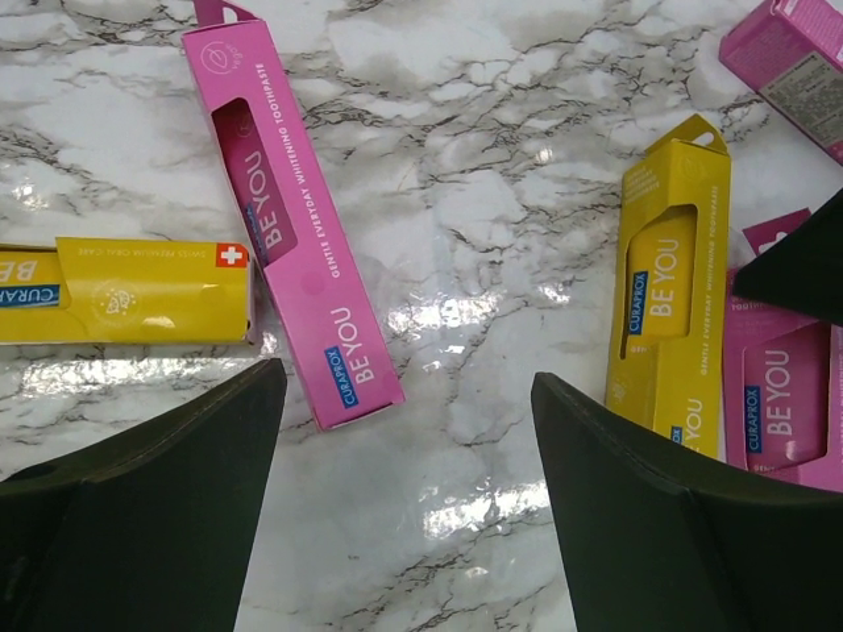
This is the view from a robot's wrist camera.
Is the gripper aligned with the pink carton at (347, 371) to within 50mm? Answer yes or no. Answer: Yes.
Is the magenta-pink toothpaste carton at (783, 356) inside the sphere of radius 100mm centered on the gripper fingertips? Answer yes or no. Answer: No.
Will moving the gripper forward by 10mm undershoot the pink carton at (347, 371) at the fingertips? Answer yes or no. Answer: Yes.
